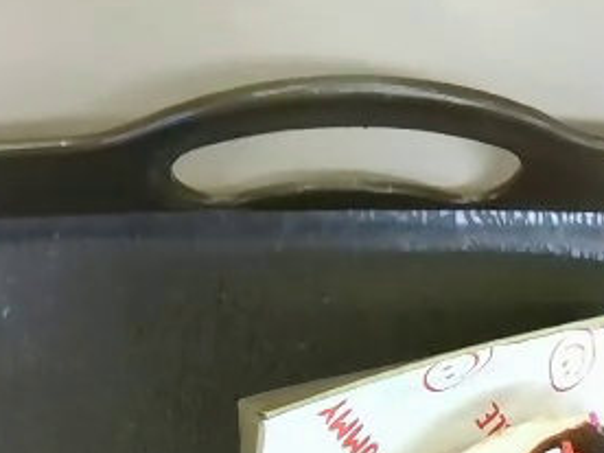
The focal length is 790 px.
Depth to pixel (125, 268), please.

201 millimeters

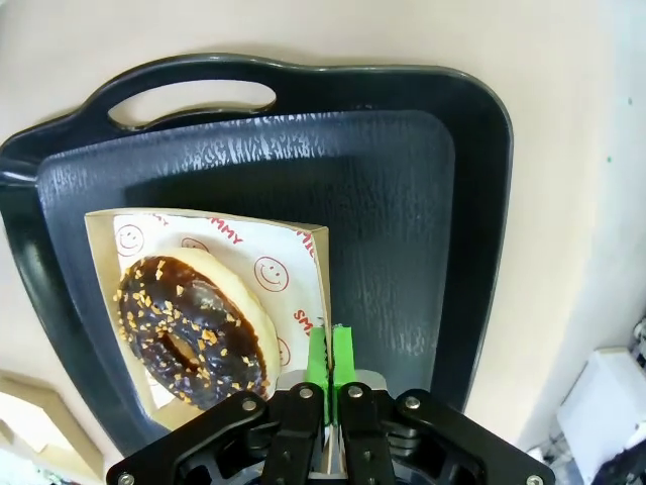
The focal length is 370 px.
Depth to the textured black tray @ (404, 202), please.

176 millimeters

